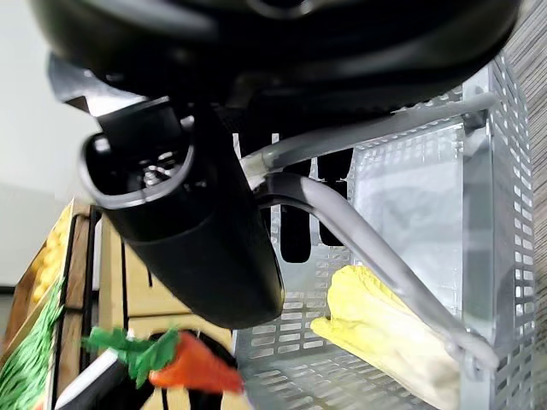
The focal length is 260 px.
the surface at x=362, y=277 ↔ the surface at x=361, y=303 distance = 31 millimeters.
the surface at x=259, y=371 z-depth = 281 millimeters.
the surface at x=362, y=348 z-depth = 288 millimeters.
